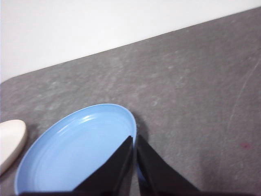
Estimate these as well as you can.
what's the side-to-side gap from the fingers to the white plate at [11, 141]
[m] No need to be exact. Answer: That's 0.27 m left.
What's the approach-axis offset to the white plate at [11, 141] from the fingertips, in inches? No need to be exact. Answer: 9 in forward.
